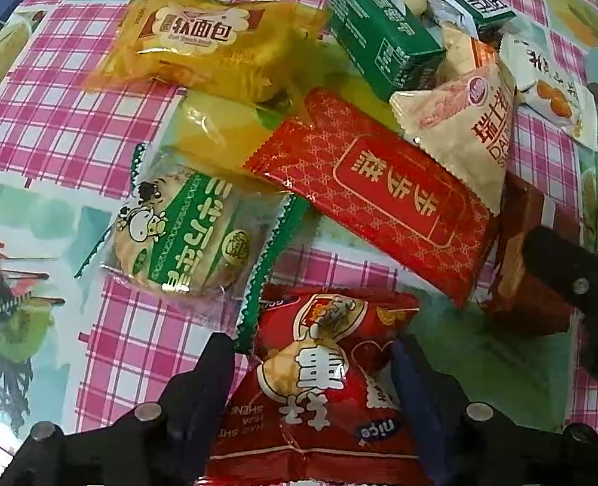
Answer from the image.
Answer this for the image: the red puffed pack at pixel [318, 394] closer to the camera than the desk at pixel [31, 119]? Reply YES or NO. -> YES
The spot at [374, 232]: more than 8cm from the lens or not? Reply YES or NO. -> YES
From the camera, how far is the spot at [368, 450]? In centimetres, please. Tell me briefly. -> Roughly 9.0cm.
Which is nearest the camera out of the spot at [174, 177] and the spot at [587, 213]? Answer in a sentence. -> That's the spot at [174, 177].
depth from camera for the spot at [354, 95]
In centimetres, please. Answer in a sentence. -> The spot at [354, 95] sits about 17.9cm away.
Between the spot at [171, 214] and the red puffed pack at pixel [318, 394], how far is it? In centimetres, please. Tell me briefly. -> About 8.2cm, straight-line.
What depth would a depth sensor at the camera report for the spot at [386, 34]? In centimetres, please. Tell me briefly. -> 14.2cm from the camera.
